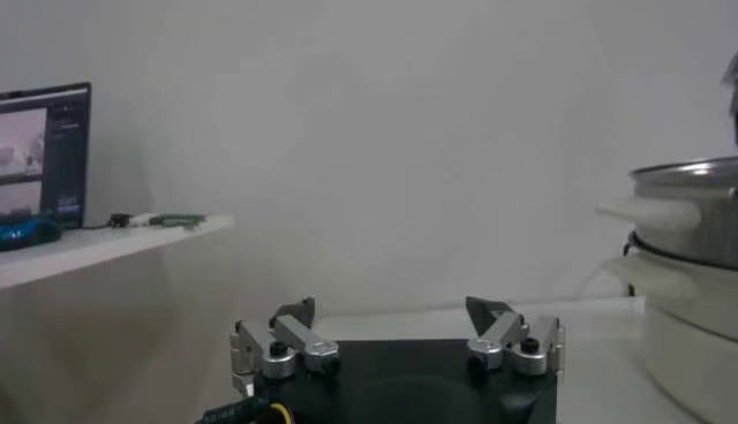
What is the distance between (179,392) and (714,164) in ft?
3.145

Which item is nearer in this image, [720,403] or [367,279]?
[720,403]

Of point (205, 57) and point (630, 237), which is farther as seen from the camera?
point (205, 57)

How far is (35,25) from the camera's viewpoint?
73.9 cm

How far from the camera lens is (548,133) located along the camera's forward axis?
0.619m

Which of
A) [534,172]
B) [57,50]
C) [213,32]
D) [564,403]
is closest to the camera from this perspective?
[564,403]

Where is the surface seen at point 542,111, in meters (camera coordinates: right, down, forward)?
(0.282, -0.174, 0.616)

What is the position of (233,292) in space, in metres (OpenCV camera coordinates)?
(-0.262, 0.142, 0.733)

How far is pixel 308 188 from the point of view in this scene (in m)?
0.689

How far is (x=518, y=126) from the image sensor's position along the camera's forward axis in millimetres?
625

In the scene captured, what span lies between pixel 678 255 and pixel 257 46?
67.3 cm

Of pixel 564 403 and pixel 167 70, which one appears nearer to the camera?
pixel 564 403

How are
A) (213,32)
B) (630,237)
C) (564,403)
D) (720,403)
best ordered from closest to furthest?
(720,403)
(564,403)
(630,237)
(213,32)

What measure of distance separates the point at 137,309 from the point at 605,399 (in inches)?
31.74

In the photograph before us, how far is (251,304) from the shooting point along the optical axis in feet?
2.396

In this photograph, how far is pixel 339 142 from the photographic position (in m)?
0.672

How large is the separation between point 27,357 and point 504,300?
0.999 metres

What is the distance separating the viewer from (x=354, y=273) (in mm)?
694

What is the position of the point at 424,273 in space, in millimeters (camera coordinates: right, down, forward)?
(99, 98, 675)

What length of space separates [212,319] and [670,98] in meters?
0.882

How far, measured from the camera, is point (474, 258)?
0.659 m

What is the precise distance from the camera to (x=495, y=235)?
0.649 metres

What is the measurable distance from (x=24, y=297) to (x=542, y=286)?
1.040 meters
